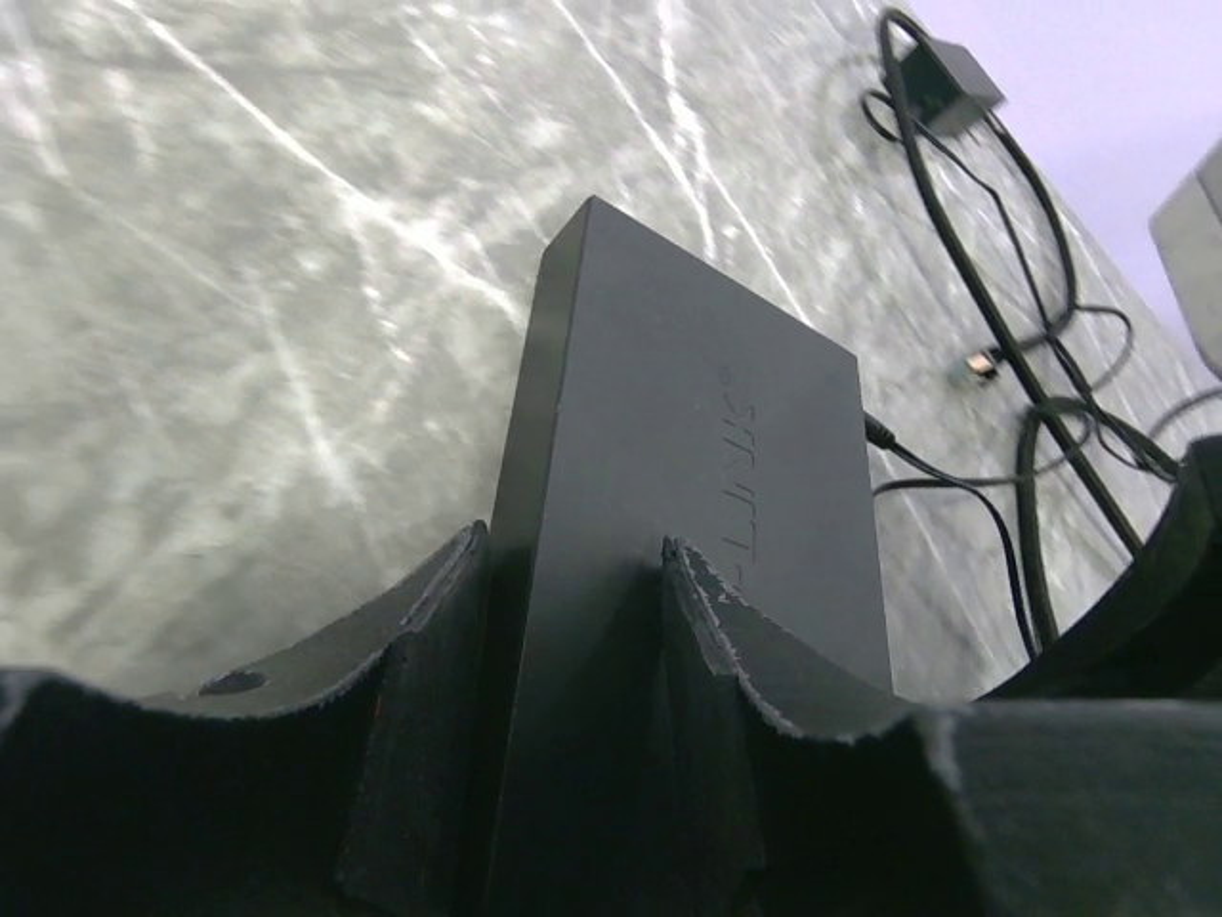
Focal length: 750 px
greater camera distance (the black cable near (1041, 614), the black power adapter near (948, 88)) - The black power adapter
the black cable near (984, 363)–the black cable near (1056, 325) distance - 12.3 centimeters
